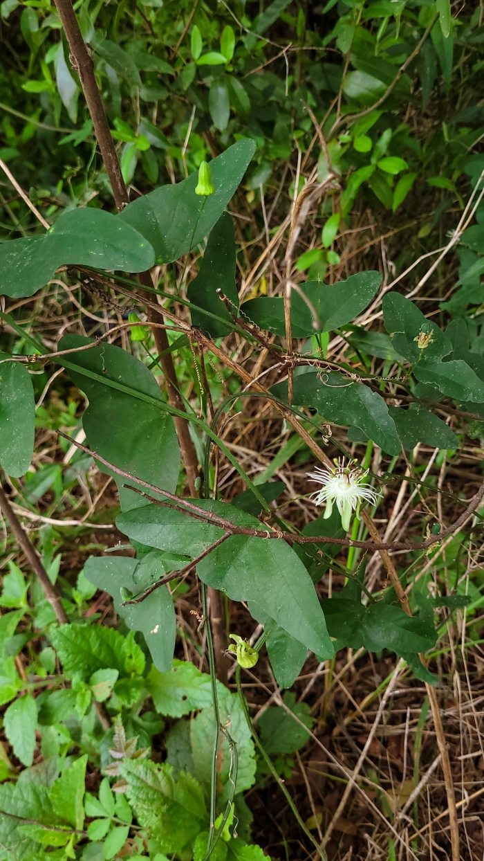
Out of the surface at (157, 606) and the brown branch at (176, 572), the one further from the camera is the surface at (157, 606).
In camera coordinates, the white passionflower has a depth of 26.4 centimeters.
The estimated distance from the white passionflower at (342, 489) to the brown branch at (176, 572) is 8.1 centimeters.
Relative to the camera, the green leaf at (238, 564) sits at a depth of 26.2 centimeters.
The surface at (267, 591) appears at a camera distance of 25.4 centimeters.
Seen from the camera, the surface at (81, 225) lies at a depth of 24.1 centimeters.
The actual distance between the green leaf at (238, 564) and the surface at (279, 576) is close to 2.0 centimeters.
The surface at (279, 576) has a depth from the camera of 25.2 centimeters.
